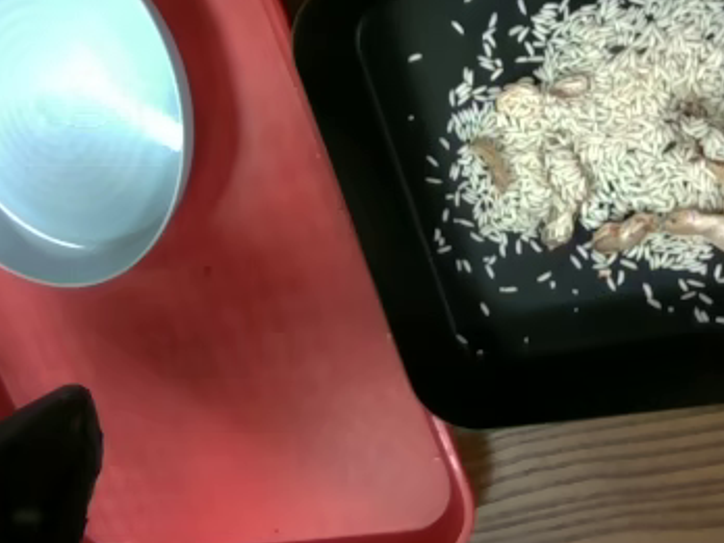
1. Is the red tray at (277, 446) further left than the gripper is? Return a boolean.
true
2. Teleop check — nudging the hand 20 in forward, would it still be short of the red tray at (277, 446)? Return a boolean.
false
